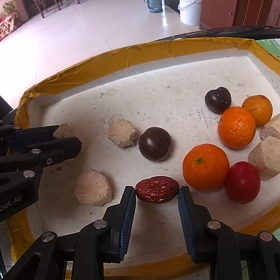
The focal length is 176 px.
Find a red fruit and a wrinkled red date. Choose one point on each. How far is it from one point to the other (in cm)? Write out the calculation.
Red fruit: pixel (242, 186), depth ~ 11.1 cm
Wrinkled red date: pixel (156, 189), depth ~ 11.6 cm
Difference across the image ~ 6.1 cm
Depth difference = 11.6 - 11.1 = 0.5 cm
Distance = sqrt(difference across the image**2 + depth difference**2) = sqrt(6.1**2 + 0.5**2) = 6.1 cm
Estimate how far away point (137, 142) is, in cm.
15.6
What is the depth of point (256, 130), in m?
0.15
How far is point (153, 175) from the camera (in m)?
0.14
